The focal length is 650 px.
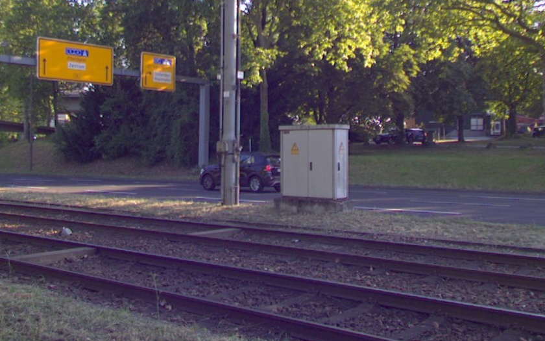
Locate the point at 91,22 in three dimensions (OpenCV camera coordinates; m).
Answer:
(-15.64, -12.43, 54.37)

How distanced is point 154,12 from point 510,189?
28297 millimetres

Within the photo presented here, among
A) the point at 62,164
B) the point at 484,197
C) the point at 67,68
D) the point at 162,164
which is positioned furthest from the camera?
the point at 62,164

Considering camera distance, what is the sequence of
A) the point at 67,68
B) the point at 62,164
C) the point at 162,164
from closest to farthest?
the point at 67,68
the point at 162,164
the point at 62,164

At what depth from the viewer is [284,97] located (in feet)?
145

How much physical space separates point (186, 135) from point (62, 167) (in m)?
13.9

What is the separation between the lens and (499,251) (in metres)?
9.85

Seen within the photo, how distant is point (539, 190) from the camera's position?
26298 mm

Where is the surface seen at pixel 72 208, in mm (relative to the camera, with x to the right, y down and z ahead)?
(-5229, 963, 16554)

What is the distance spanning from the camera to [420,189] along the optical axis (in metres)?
28.7

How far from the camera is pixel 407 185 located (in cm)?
3000

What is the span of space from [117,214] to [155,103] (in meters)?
33.1

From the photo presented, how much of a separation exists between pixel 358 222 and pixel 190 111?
3184cm

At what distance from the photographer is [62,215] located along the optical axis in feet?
50.6

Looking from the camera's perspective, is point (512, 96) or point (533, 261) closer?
point (533, 261)

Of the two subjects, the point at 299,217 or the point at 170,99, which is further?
the point at 170,99

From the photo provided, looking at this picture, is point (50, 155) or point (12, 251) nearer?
point (12, 251)

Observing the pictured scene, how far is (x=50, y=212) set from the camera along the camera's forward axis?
15803mm

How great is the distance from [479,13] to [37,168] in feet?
120

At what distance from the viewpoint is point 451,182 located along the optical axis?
99.1 feet

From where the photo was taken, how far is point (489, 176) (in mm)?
30408

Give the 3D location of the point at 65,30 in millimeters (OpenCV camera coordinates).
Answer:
(-14956, -9751, 45184)

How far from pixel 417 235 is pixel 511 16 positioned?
69.2 ft
